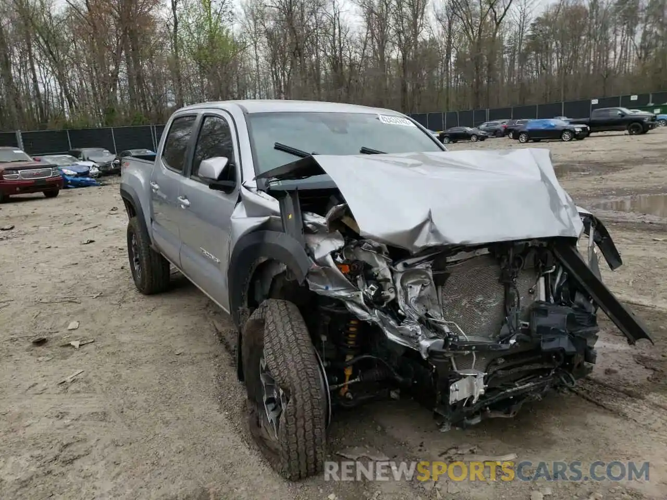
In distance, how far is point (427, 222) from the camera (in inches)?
94.7

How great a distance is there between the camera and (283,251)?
2.72 meters

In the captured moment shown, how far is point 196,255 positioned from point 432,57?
59.3 m

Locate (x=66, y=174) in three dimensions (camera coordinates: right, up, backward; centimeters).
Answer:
(-1108, 313, -2112)

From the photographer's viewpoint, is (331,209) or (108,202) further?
(108,202)

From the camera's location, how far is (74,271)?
7.39 m

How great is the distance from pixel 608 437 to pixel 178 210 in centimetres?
357

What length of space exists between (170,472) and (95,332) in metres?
2.64

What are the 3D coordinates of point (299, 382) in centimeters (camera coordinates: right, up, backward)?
(-17, -65, -250)

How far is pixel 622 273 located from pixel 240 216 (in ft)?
15.1

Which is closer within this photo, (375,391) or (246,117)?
(375,391)

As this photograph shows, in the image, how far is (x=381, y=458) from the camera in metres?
2.84

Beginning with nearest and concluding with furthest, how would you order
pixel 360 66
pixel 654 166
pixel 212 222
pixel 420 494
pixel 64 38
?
pixel 420 494 < pixel 212 222 < pixel 654 166 < pixel 64 38 < pixel 360 66

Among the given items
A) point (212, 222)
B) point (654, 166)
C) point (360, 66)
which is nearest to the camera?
point (212, 222)

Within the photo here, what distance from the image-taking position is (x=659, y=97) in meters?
48.1

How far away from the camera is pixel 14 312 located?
566 centimetres

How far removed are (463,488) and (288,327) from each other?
1.20 metres

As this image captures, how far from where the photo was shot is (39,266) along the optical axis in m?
7.79

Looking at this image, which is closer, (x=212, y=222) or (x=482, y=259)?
(x=482, y=259)

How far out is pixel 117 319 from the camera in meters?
5.29

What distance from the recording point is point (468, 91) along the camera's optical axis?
200 feet

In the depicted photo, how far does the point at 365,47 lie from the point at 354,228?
58530 mm

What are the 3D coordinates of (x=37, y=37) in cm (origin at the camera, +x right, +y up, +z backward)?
(-2094, 1503, -3603)
